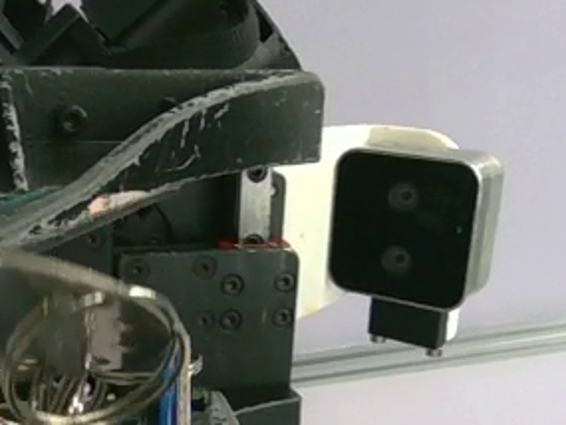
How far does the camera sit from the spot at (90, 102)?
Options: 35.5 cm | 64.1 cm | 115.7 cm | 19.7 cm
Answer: 19.7 cm
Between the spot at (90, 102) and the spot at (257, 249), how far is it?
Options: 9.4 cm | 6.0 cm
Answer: 6.0 cm
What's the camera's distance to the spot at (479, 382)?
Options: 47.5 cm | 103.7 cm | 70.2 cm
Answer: 103.7 cm
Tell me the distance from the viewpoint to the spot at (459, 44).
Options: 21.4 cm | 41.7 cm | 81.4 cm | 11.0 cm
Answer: 81.4 cm
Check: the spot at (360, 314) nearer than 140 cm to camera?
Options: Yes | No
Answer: Yes
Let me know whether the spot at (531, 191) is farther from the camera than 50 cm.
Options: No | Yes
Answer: Yes
